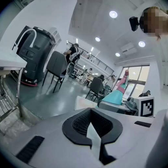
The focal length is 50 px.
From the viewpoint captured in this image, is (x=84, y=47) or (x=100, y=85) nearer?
(x=100, y=85)

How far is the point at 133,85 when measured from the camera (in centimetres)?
299.9

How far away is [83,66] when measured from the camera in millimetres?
5250

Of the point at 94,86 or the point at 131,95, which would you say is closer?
the point at 94,86

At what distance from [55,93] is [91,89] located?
3.138ft

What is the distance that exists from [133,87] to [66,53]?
16.565ft

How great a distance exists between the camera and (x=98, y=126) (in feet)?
0.24

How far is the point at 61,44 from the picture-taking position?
96.66 inches

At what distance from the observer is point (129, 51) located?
110.57 inches

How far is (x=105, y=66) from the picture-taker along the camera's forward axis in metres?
5.38

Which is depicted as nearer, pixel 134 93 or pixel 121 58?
pixel 134 93

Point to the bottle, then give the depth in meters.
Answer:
(117, 96), 0.139 meters

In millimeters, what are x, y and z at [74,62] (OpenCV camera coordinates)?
(-341, -762, 1678)

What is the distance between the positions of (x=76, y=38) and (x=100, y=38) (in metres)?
2.62

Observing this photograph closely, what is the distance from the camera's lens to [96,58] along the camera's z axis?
17.074ft

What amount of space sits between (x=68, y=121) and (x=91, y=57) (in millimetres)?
6049

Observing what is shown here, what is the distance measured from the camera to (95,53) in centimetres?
506.8

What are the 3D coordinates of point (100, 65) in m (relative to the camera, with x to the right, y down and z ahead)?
(1.869, -2.181, 5.368)
